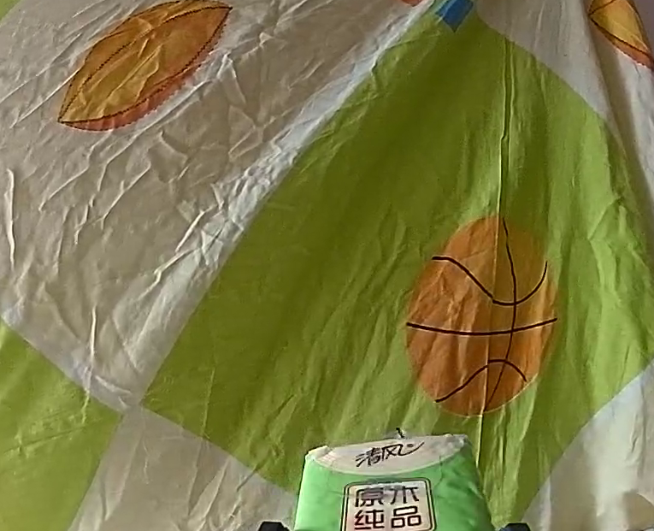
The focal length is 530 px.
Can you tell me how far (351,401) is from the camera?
417mm

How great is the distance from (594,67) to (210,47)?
35.1 cm

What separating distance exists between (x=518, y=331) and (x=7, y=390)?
0.437 m

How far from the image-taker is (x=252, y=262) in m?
0.409

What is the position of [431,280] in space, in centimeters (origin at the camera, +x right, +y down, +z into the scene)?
(8.5, 1.2, 42.7)

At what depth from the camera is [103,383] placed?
38.7cm

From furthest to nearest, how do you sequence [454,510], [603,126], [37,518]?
[603,126] > [37,518] > [454,510]

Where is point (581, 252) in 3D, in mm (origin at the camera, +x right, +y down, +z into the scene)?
(222, -20, 428)

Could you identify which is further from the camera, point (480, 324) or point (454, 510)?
point (480, 324)

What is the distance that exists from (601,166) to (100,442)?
49.4 centimetres

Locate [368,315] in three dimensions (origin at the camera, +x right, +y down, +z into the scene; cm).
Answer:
(3.3, 4.0, 42.7)

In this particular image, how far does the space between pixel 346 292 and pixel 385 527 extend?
325 mm

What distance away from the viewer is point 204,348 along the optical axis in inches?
15.92

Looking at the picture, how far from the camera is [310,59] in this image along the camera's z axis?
0.433 m

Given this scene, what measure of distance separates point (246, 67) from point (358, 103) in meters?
0.100

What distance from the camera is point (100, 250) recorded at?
39.7cm

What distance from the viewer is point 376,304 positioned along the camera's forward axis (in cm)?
42.8

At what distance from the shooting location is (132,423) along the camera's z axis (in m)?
0.394

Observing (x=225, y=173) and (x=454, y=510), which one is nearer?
(x=454, y=510)

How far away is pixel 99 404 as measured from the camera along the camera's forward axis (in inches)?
15.26

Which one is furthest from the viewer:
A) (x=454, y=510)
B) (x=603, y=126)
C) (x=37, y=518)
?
(x=603, y=126)

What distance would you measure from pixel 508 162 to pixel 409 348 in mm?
184
